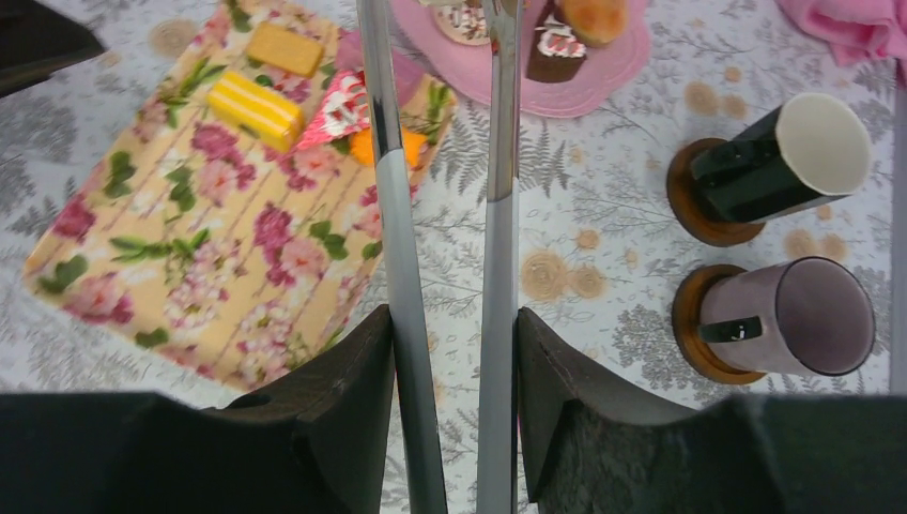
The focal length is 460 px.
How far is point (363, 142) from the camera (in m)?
0.37
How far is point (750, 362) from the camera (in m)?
0.37
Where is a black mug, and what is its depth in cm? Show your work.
Location: (795, 163)
Endpoints: (764, 116), (797, 210)
Size in pixels = √((797 - 764)² + (210 - 116)²) = 100 px
Real size ≈ 7.7 cm
Distance = focal length · real size / size in pixels = 460 · 7.7 / 100 = 35.4 cm
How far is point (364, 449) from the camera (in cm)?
9.0
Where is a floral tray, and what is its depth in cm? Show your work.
Location: (209, 248)
Endpoints: (133, 121), (361, 292)
Size in pixels = √((361 - 133)² + (292 - 121)²) = 285 px
Real size ≈ 21.5 cm
Distance = focal length · real size / size in pixels = 460 · 21.5 / 285 = 34.7 cm
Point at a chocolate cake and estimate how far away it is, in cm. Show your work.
Location: (558, 50)
Endpoints: (532, 38), (586, 49)
Size in pixels = √((586 - 532)² + (49 - 38)²) = 55 px
Real size ≈ 4.8 cm
Distance = focal length · real size / size in pixels = 460 · 4.8 / 55 = 40.1 cm
